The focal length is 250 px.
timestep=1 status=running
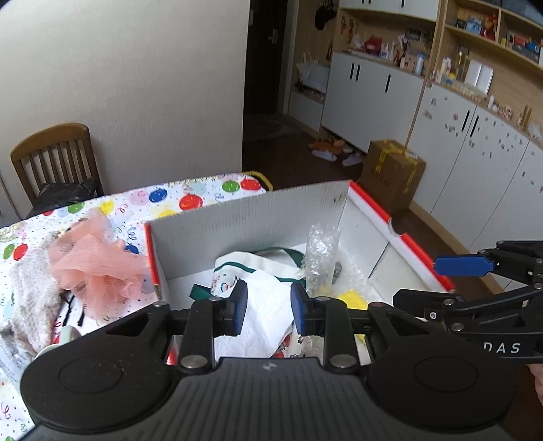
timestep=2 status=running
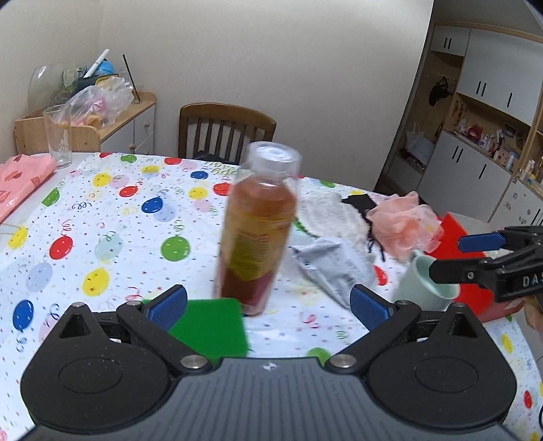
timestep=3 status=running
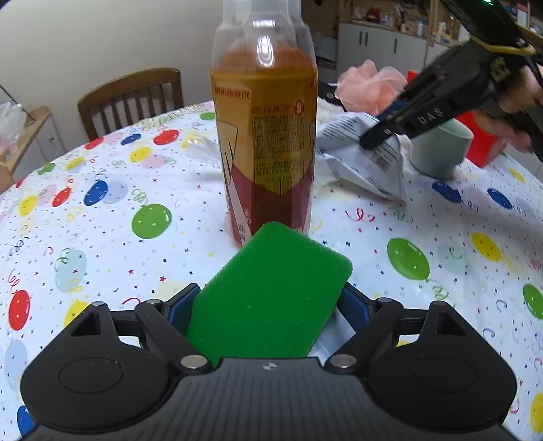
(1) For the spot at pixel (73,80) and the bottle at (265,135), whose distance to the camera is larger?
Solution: spot at pixel (73,80)
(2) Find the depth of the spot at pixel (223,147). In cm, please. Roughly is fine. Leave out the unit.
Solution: 15
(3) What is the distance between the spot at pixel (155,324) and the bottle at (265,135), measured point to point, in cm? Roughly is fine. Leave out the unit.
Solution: 11
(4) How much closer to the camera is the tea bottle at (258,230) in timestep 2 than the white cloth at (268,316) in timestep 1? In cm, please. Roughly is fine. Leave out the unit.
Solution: 5
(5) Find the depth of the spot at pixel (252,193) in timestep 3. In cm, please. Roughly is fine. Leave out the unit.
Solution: 16
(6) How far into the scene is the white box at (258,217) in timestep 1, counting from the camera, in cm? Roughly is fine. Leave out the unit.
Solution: 32
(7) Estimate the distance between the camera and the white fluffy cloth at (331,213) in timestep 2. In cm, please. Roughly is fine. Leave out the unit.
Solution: 48
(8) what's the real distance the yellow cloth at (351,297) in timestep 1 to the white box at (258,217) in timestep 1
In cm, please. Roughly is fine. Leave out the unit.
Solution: 16
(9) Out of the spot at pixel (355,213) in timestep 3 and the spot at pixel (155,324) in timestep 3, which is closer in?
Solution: spot at pixel (155,324) in timestep 3
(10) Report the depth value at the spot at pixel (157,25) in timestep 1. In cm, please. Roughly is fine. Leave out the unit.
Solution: 70
